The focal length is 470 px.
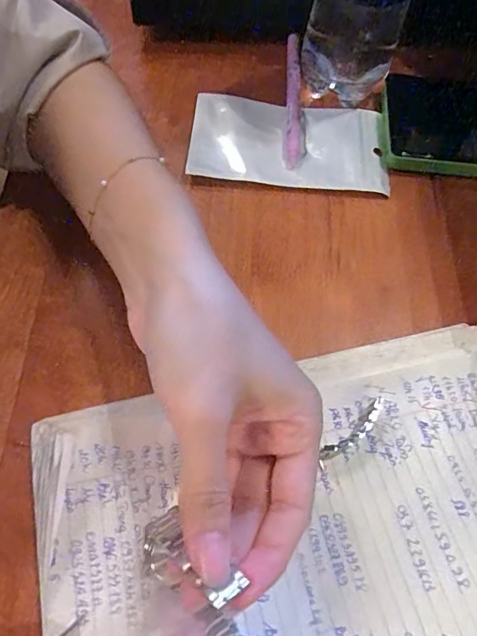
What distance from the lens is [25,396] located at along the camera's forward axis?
0.248m

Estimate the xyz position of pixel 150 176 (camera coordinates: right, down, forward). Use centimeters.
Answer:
(-3.8, -6.1, 20.4)

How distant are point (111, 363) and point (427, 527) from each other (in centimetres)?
17.7

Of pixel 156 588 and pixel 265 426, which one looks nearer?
pixel 265 426

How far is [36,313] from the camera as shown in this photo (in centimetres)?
27.3

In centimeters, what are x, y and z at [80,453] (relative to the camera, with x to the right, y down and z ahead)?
(-7.3, 6.2, 21.8)

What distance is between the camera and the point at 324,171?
0.320 meters

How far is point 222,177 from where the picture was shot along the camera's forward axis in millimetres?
314

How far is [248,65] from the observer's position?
14.49 inches

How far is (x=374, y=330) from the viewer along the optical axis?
27.4 centimetres

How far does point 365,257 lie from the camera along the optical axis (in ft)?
0.972

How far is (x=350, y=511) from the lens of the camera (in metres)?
0.221

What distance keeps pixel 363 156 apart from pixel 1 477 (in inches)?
11.59

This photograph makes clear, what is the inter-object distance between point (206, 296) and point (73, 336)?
0.411ft

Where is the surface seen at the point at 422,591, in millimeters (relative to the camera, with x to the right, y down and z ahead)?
(78, 116, 200)

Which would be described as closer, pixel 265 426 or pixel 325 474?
pixel 265 426

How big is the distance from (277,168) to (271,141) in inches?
1.05

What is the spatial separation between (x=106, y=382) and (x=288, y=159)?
0.639ft

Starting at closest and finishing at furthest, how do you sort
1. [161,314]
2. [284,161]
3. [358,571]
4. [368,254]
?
[161,314]
[358,571]
[368,254]
[284,161]

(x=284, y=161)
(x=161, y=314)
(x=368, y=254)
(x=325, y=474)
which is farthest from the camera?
(x=284, y=161)

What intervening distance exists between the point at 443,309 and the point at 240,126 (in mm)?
186

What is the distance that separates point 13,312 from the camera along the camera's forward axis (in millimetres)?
272

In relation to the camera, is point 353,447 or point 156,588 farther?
point 353,447
